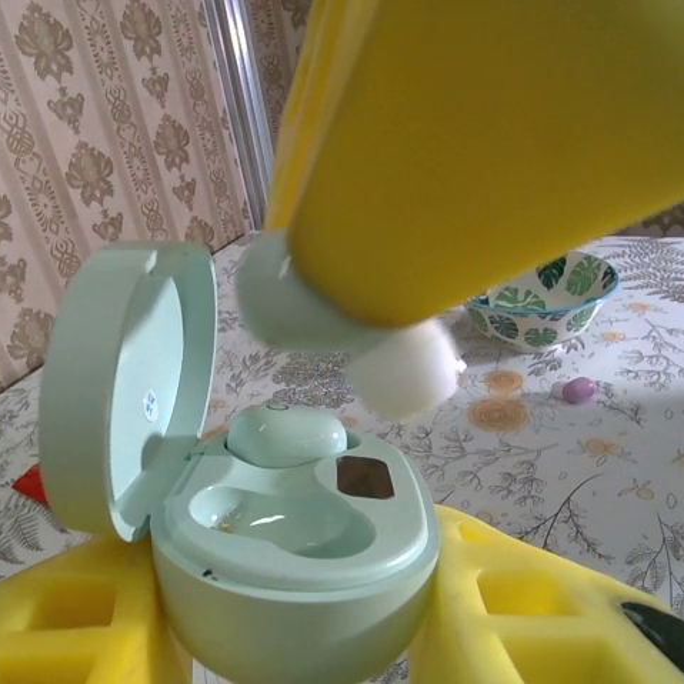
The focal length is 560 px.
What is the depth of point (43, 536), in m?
0.36
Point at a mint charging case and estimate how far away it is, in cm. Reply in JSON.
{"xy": [294, 540], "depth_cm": 7.2}
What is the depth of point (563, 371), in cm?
41.6
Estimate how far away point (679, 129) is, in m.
0.04
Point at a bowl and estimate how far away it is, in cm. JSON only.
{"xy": [527, 319], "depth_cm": 40.1}
